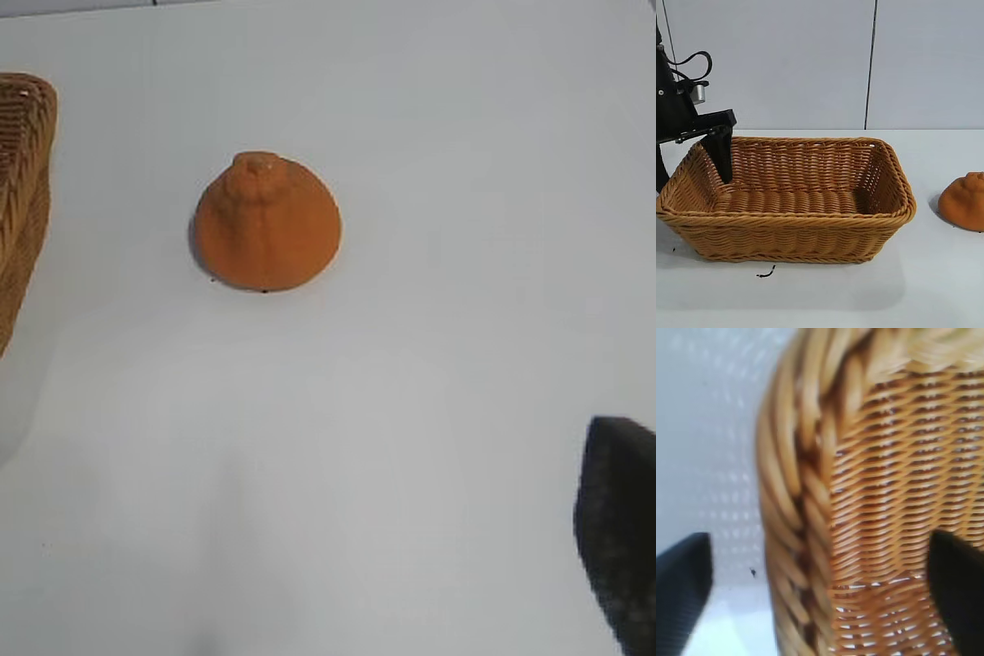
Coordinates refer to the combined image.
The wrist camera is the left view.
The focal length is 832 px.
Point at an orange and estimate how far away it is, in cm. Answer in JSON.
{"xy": [269, 221], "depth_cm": 49.8}
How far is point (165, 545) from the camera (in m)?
0.411
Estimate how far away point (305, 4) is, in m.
0.750
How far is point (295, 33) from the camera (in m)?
0.718
